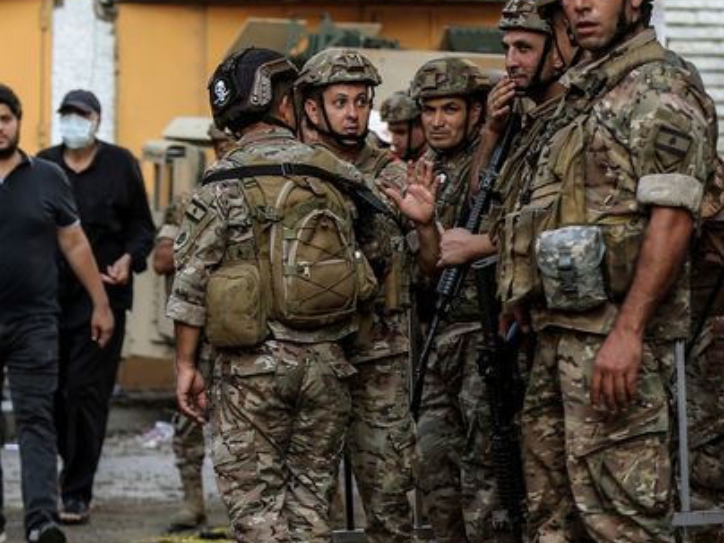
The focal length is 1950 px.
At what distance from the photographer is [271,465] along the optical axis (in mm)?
6130

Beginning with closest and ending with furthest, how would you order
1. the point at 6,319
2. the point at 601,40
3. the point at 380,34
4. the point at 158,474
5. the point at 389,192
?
the point at 601,40
the point at 389,192
the point at 6,319
the point at 158,474
the point at 380,34

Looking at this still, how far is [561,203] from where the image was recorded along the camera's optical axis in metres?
5.52

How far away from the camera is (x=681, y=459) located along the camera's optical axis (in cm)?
578

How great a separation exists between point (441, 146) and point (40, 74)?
829 cm

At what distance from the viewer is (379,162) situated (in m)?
7.23

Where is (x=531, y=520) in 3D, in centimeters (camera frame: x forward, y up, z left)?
(573, -73, -50)

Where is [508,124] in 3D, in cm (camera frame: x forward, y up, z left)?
(682, 52, -51)

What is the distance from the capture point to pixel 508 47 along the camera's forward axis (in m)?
6.72

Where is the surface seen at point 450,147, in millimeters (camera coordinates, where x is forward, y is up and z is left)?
(7277, 462, -331)

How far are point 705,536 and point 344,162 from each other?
5.74 feet

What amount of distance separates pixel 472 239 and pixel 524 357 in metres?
0.43

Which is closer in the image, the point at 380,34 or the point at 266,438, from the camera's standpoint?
the point at 266,438

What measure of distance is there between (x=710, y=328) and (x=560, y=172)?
1377 millimetres

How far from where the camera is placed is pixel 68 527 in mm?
9742

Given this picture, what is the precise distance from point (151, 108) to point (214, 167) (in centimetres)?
895

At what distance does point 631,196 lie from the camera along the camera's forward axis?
540 centimetres

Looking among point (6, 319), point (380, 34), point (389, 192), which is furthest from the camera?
point (380, 34)

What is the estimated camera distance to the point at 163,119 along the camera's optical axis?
1506 cm

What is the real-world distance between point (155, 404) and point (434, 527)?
7.18 m

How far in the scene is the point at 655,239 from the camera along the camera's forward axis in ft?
17.3

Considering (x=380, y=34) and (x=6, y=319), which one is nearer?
(x=6, y=319)

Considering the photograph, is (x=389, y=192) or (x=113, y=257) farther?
(x=113, y=257)
